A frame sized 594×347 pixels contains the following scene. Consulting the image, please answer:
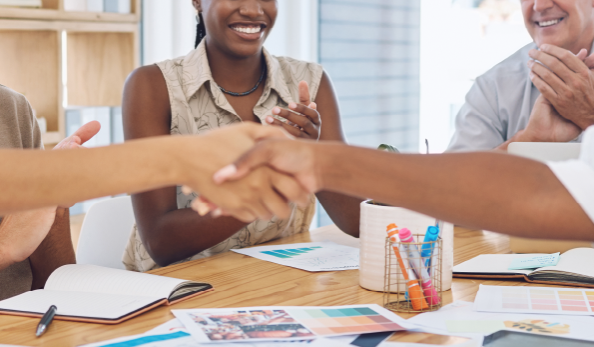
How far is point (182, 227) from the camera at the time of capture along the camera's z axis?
221 cm

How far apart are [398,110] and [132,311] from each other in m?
3.15

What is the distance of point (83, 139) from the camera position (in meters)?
1.84

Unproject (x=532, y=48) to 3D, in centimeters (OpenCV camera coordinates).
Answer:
(74, -39, 298)

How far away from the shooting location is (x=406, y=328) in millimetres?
1409

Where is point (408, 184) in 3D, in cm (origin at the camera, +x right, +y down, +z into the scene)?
(15, 2, 128)

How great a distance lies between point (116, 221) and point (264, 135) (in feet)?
3.38

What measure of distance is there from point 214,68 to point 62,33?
967 mm

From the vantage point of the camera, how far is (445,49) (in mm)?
4369

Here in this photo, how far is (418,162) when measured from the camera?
129 centimetres

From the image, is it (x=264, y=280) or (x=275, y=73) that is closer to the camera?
(x=264, y=280)

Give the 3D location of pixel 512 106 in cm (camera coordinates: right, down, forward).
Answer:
(65, -20, 285)

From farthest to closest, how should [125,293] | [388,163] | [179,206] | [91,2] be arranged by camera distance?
[91,2], [179,206], [125,293], [388,163]

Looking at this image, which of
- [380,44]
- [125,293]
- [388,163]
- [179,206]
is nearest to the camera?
[388,163]

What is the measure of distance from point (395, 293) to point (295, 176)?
375 millimetres

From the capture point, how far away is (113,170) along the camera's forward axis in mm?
1255

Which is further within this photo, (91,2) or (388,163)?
(91,2)

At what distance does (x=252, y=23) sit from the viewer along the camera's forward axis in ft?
8.32

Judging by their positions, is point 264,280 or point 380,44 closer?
point 264,280

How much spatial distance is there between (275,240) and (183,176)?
0.97m

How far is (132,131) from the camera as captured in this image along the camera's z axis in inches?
94.6

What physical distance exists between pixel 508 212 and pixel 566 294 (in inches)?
19.9

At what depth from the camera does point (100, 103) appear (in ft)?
11.8
